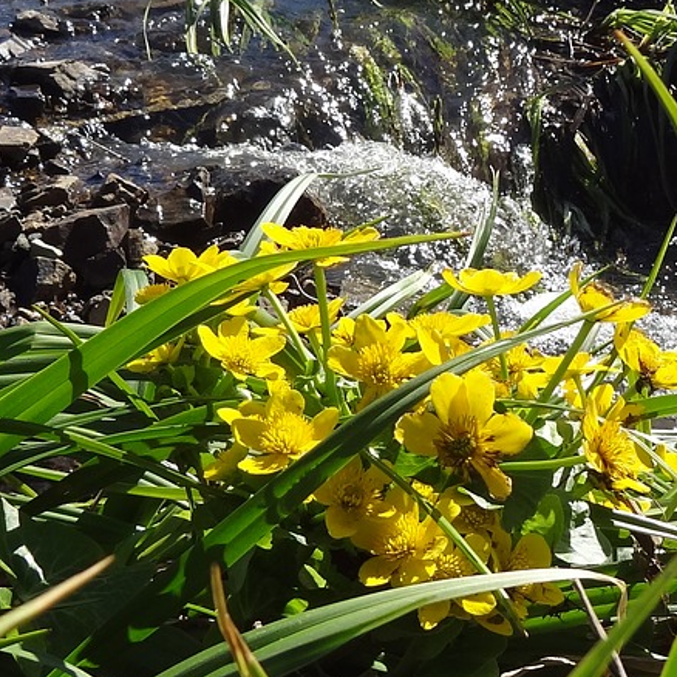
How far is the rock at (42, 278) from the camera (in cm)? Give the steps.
Endpoints: (9, 281), (74, 281)
Actual size ≈ 4.0 cm
Apparent size = 74 - 9 = 65 px
Focal length ≈ 1600 px
Depth = focal length · actual size / apparent size = 1600 · 4.0 / 65 = 98.5 cm
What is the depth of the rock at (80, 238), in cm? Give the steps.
Endpoints: (43, 240), (129, 210)
Actual size ≈ 5.8 cm
Apparent size = √((129 - 43)² + (240 - 210)²) = 91 px
Depth = focal length · actual size / apparent size = 1600 · 5.8 / 91 = 102.0 cm
